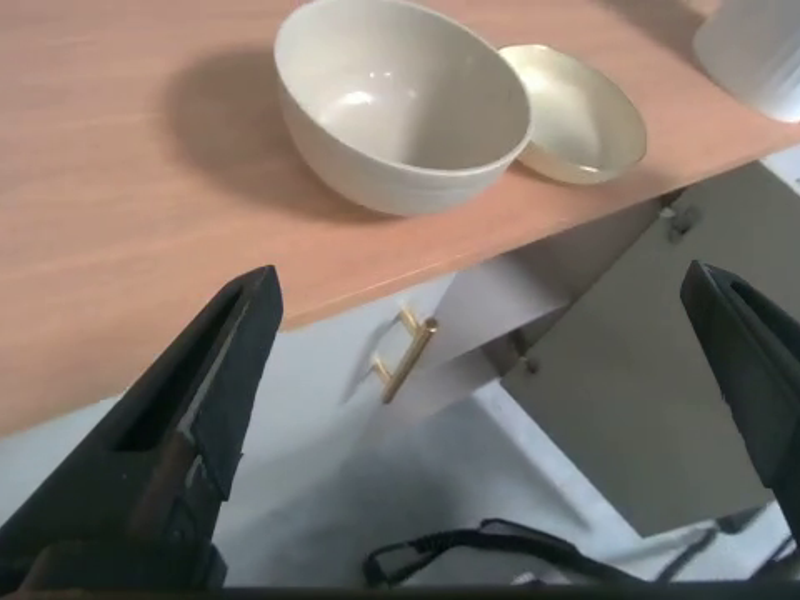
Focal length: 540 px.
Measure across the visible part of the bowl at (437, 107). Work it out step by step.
True size ≈ 13.5 cm
Opposite edges: (282, 107), (529, 107)
Size in the image = 529 - 282 = 247 px
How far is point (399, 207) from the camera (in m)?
0.28
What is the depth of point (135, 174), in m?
0.27
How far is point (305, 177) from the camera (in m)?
0.31
